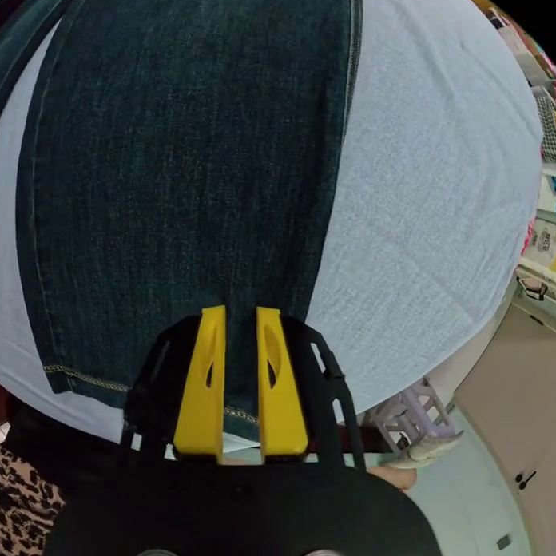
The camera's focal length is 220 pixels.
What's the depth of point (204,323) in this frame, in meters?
0.100
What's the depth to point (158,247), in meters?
0.141
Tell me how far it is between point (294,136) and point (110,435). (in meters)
0.401
